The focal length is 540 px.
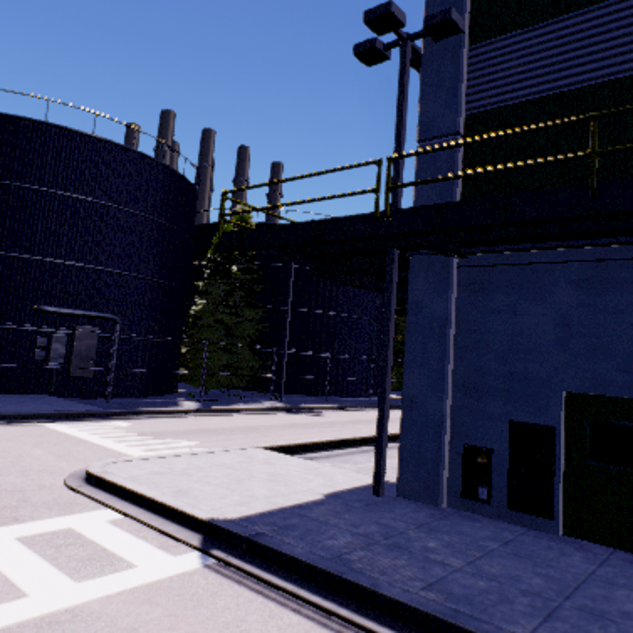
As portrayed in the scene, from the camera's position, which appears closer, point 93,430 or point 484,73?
point 484,73

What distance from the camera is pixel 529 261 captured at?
10.2 meters

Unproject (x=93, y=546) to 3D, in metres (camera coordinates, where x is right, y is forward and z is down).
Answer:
(-3.17, 7.57, 3.23)

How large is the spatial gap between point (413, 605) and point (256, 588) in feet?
6.38

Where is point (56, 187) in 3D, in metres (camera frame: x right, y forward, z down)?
(-11.79, 23.33, -5.86)

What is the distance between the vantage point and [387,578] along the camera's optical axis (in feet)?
22.6

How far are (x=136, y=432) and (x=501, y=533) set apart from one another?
1198 centimetres

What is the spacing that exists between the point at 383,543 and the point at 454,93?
879 centimetres

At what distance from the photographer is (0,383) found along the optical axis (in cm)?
2217

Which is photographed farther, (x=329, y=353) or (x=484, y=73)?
(x=329, y=353)

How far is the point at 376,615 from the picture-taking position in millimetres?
6300

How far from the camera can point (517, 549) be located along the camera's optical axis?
8517 millimetres

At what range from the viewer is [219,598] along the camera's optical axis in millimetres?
6434

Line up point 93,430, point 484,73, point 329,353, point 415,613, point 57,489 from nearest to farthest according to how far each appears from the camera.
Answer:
1. point 415,613
2. point 57,489
3. point 484,73
4. point 93,430
5. point 329,353

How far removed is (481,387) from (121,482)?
275 inches

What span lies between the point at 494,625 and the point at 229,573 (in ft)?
10.7

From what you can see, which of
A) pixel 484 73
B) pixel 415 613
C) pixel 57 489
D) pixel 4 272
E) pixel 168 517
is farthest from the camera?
pixel 4 272

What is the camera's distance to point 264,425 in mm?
21735

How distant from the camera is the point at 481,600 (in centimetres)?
654

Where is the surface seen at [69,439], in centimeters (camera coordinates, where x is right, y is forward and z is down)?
(-708, 1513, 347)

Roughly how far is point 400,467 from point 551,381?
3382 mm

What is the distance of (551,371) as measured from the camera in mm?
9750

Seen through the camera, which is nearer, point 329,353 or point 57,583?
point 57,583
